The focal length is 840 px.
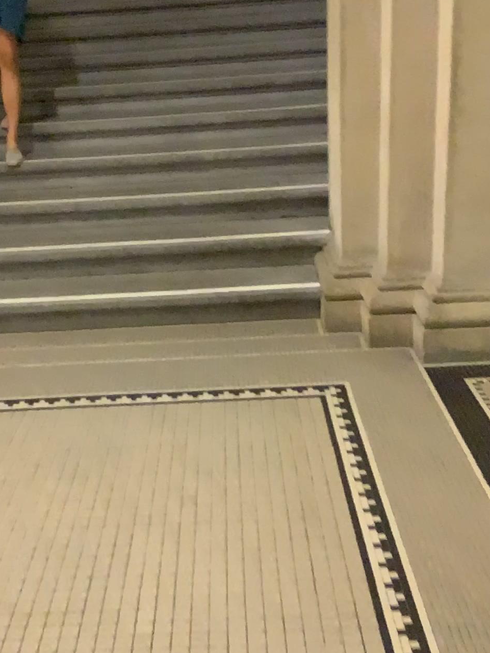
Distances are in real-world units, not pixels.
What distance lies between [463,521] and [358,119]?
1.76 meters

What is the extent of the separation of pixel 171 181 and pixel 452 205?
1.76m

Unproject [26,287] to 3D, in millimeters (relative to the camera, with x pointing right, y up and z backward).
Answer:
(-1045, 188, -3954)

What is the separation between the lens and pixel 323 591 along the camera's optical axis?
212 cm

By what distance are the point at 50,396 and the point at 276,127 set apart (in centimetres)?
226

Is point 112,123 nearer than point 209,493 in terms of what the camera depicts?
No

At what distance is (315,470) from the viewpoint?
104 inches

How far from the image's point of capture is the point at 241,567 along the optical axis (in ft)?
7.29

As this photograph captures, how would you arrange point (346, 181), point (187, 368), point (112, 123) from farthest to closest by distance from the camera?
point (112, 123) > point (346, 181) > point (187, 368)

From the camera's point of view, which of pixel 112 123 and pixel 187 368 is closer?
pixel 187 368

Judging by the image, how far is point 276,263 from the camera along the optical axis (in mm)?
3964

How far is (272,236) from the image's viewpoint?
4091 millimetres

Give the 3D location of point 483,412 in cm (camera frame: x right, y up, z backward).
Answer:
(81, -29, -294)

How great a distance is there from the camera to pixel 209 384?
324 centimetres

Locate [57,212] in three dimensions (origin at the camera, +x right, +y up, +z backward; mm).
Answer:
(-966, 586, -4255)

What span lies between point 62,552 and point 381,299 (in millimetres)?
1733

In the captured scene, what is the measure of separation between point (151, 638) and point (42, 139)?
11.2ft

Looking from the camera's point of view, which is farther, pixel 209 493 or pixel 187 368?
pixel 187 368

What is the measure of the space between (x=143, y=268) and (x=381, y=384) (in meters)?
1.38

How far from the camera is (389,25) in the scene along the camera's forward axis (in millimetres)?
3137

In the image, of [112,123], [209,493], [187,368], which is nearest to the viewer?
[209,493]

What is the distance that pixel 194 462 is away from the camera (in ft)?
8.92

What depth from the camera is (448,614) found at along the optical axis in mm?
2036
